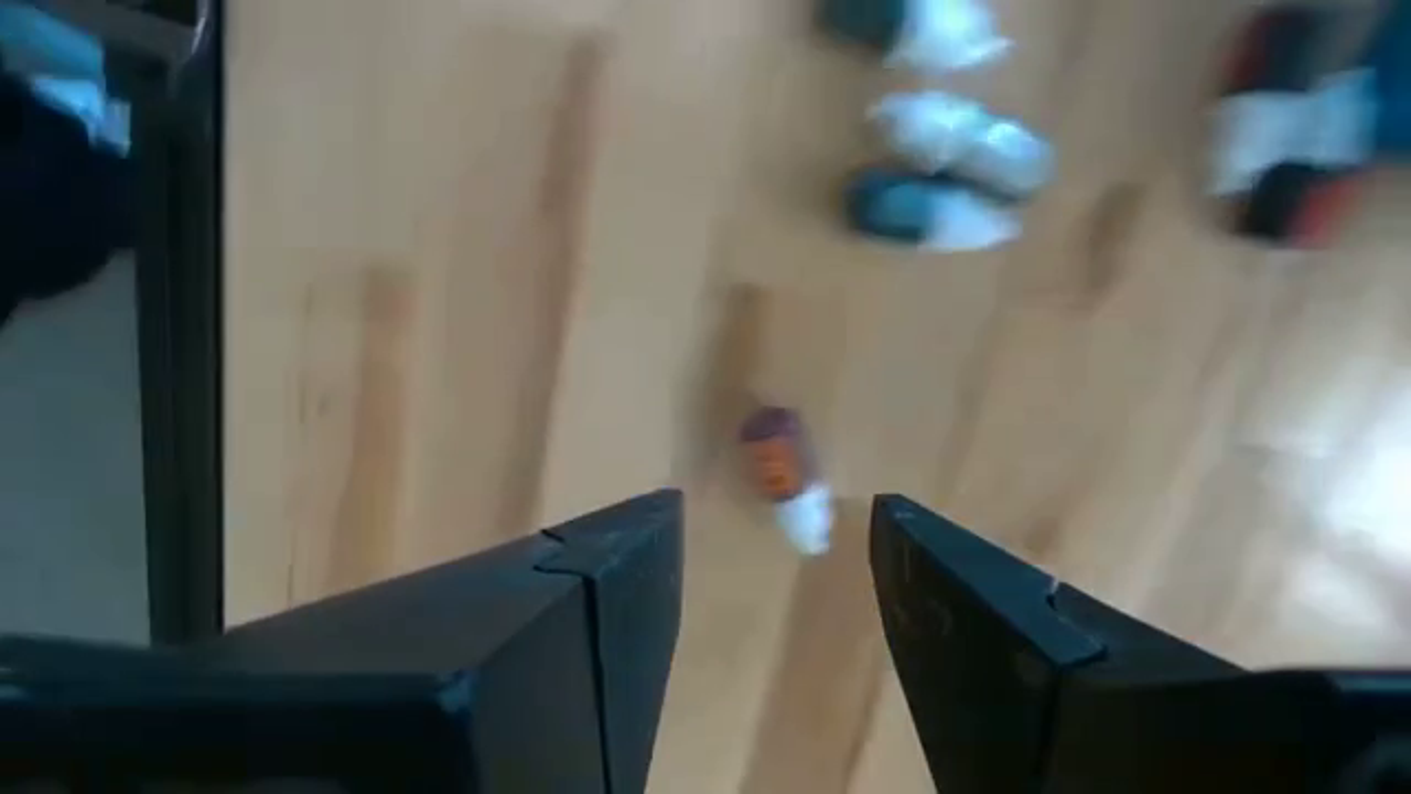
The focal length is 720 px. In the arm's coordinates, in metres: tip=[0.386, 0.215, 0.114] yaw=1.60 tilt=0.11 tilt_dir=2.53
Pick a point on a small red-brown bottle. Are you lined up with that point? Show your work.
Small red-brown bottle: pixel (777, 468)
Where the gripper would land: (730, 356)
Gap right in the image ≈ 0.016 m
Gap up in the image ≈ -0.038 m
Image right, in the arm's axes = (cos(yaw), sin(yaw)) = (cos(1.60), sin(1.60)) = (-0.029, 1.000)
Image up, in the arm's axes = (-sin(yaw), cos(yaw)) = (-1.000, -0.029)
Move = gap right × image right + gap up × image up = 0.016 × (-0.029, 1.000) + (-0.038) × (-1.000, -0.029) = (0.038, 0.017) m
Target = tip + move = (0.386, 0.215) + (0.038, 0.017) = (0.424, 0.232) m
Length of the move = √(0.038² + 0.017²) = 0.042 m
Lined up (within 0.02 m)? 0.042 ≥ 0.02, so no
